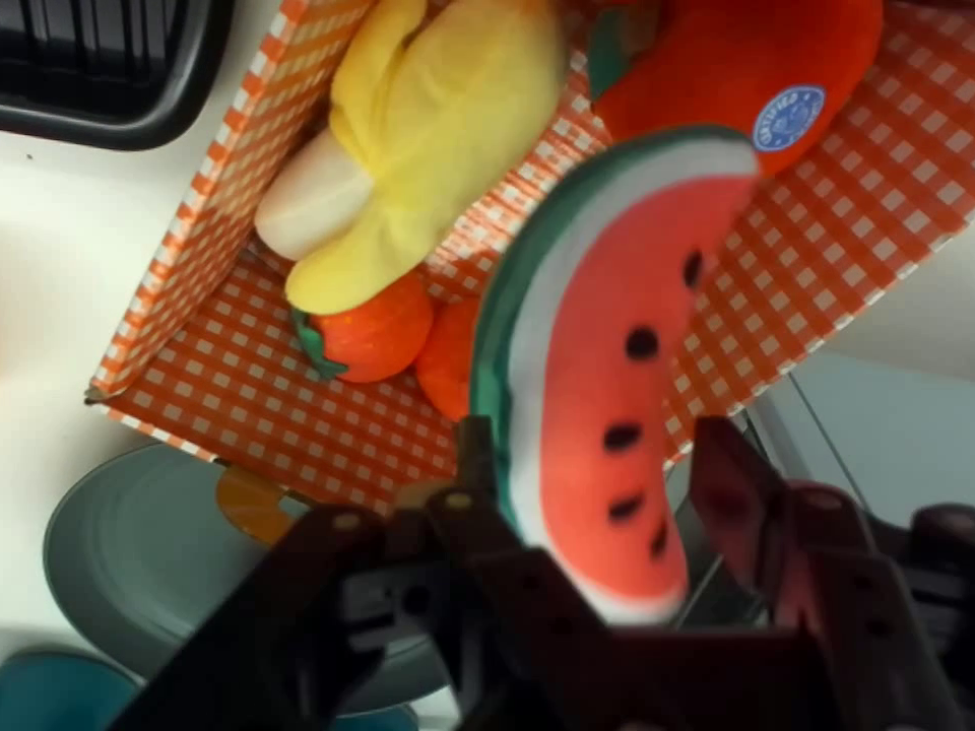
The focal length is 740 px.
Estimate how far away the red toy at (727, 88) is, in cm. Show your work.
Actual size ≈ 6.7 cm
Edges: (608, 88), (855, 88)
Apparent size = 855 - 608 = 247 px
Distance from the camera = focal length * actual size / apparent size = 740 * 6.7 / 247 = 20.1 cm
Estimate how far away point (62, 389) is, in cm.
37.6
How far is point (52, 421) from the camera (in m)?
0.389
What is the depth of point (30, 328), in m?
0.353
